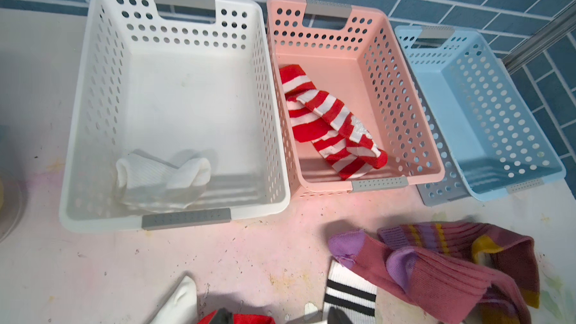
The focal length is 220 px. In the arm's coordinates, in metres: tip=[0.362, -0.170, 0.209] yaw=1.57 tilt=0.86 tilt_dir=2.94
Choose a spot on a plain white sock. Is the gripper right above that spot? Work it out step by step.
Plain white sock: at (162, 180)
Going straight down, the gripper lands at: (245, 287)
Offset right in the image ≈ -0.113 m
Offset up in the image ≈ 0.119 m
Image right, in the arm's axes = (cos(yaw), sin(yaw)) = (cos(1.57), sin(1.57)) = (0.001, 1.000)
Image up, in the arm's axes = (-sin(yaw), cos(yaw)) = (-1.000, 0.001)
Move = offset right × image right + offset up × image up = -0.113 × (0.001, 1.000) + 0.119 × (-1.000, 0.001) = (-0.119, -0.113) m
Target = tip + move = (0.362, -0.170) + (-0.119, -0.113) = (0.243, -0.283) m
Length of the move = √((-0.119)² + (-0.113)²) = 0.164 m
Lined up (within 0.02 m)? 0.164 ≥ 0.02, so no
